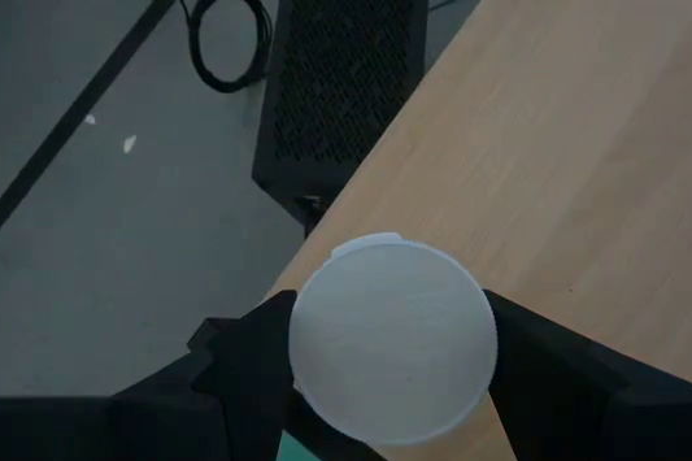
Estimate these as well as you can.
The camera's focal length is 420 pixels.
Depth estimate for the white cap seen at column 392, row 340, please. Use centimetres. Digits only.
8.6
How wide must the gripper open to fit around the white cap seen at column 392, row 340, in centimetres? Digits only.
4.2
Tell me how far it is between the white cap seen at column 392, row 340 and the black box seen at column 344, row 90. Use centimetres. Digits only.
61.9
